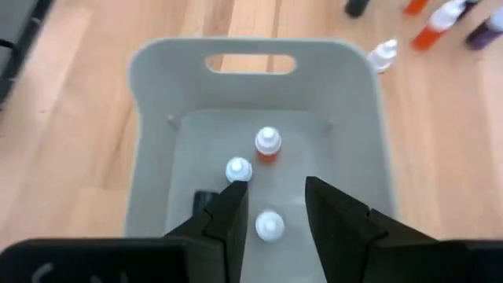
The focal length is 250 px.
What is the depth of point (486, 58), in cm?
22.7
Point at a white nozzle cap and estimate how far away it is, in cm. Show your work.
Location: (238, 168)
Opposite edges: (225, 169), (251, 169)
Span in the image = 251 - 225 = 26 px
True span ~ 1.8 cm
Depth = focal length * true span / span in the image = 250 * 1.8 / 26 = 17.3 cm
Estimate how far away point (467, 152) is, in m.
0.200
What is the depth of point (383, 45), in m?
0.184
